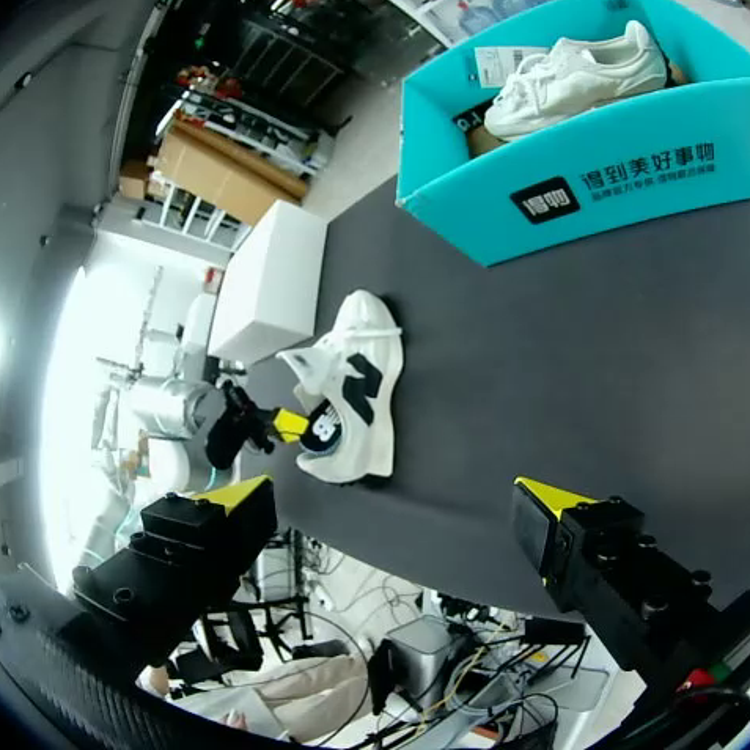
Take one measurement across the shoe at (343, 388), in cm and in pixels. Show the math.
Actual span ≈ 14.2 cm
Edge pixels: (297, 396), (396, 379)
Apparent span = sqrt((396 - 297)^2 + (396 - 379)^2) = 100 px
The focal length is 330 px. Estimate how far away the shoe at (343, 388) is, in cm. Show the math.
Depth = focal length * actual span / apparent span = 330 * 14.2 / 100 = 46.9 cm
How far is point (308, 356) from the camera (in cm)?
41.5
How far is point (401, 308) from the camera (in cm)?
50.0
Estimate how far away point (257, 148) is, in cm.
269.3
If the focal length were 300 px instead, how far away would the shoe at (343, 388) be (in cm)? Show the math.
Depth = focal length * actual span / apparent span = 300 * 14.2 / 100 = 42.6 cm
